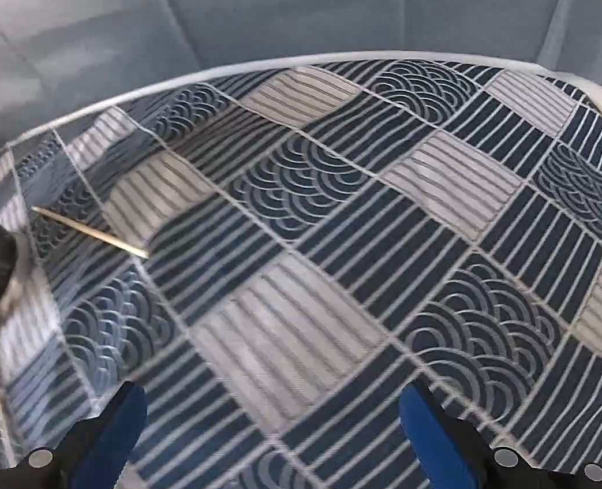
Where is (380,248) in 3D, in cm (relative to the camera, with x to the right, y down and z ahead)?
(4.5, 0.2, 19.8)

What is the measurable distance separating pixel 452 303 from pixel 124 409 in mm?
159

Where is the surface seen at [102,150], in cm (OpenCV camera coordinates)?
(-19.4, -10.0, 30.7)

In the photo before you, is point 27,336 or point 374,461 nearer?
point 374,461

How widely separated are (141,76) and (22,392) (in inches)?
13.00

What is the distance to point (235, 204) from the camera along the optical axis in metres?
0.23

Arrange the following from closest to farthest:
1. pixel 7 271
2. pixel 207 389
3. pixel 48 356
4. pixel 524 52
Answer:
pixel 207 389, pixel 48 356, pixel 7 271, pixel 524 52

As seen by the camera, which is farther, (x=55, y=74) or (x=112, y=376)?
(x=55, y=74)

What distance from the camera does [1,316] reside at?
0.700 ft

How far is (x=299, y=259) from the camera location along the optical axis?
0.20m

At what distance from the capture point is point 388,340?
169mm

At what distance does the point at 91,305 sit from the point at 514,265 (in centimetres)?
26.9

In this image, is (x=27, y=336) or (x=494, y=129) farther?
(x=494, y=129)

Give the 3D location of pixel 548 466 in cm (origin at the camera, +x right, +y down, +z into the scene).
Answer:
(12.7, 10.1, 11.7)

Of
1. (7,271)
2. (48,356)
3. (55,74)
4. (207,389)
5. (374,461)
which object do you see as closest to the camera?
(374,461)

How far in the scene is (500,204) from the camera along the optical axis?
0.666 feet

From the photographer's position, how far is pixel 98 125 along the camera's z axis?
338 millimetres

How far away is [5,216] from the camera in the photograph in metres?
0.29

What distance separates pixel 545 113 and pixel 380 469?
12.04 inches

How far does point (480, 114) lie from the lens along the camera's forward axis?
249mm

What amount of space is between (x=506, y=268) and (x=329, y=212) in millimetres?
112

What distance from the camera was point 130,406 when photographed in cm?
8.7

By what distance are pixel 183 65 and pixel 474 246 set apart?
12.52 inches
